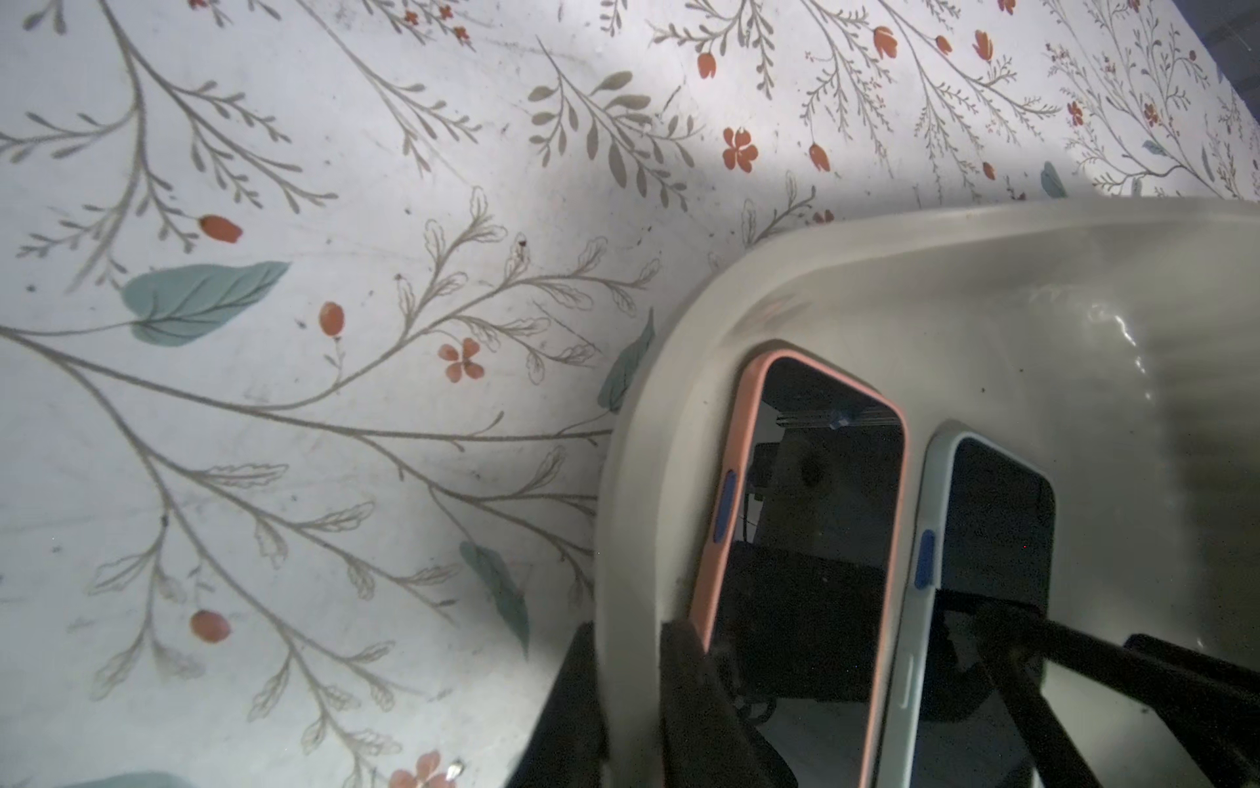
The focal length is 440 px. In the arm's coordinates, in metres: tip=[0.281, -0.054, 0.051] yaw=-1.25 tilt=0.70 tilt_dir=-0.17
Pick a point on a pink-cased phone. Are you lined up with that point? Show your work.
Pink-cased phone: at (737, 450)
Where the gripper would land if lowered vertically: (629, 641)
Gap right in the image ≈ 0.045 m
Gap up in the image ≈ 0.039 m
Image right, in the arm's axes = (cos(yaw), sin(yaw)) = (cos(-1.25), sin(-1.25)) = (0.315, -0.949)
Image up, in the arm's axes = (-sin(yaw), cos(yaw)) = (0.949, 0.315)
Move = gap right × image right + gap up × image up = 0.045 × (0.315, -0.949) + 0.039 × (0.949, 0.315) = (0.051, -0.030) m
Goal = tip + move = (0.281, -0.054) + (0.051, -0.030) = (0.332, -0.084) m
Distance to move = √(0.051² + (-0.030)²) = 0.059 m
Lined up (within 0.02 m)? 0.059 ≥ 0.02, so no
